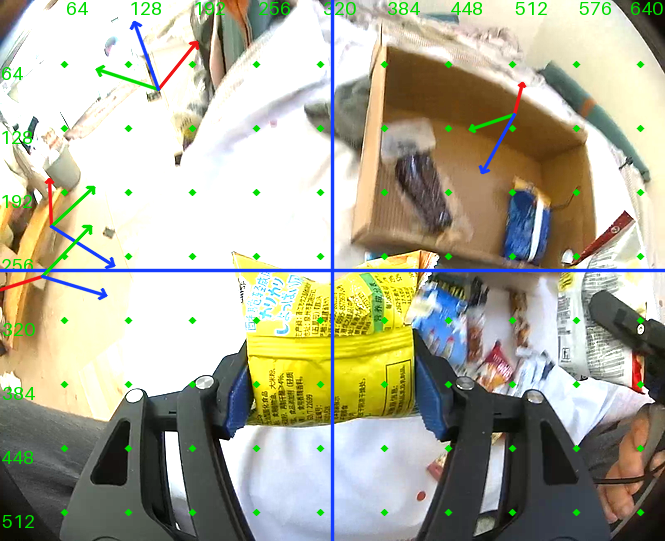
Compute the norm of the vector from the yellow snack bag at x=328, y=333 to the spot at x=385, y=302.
The spot at x=385, y=302 lies at a distance from the yellow snack bag at x=328, y=333 of about 1.0 inches.

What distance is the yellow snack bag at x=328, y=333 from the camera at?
Relative to the camera, the yellow snack bag at x=328, y=333 sits at a depth of 3.3 inches.

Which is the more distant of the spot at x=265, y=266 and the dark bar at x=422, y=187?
As for the spot at x=265, y=266 and the dark bar at x=422, y=187, the farther away is the dark bar at x=422, y=187.

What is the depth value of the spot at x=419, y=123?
The distance between the lens and the spot at x=419, y=123 is 9.8 inches.

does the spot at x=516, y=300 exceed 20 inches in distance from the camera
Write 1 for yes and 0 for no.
0

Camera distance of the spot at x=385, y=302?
From the viewpoint of this photo, the spot at x=385, y=302 is 3.7 inches away.

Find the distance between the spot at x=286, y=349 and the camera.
The camera sees the spot at x=286, y=349 at a depth of 3.2 inches.

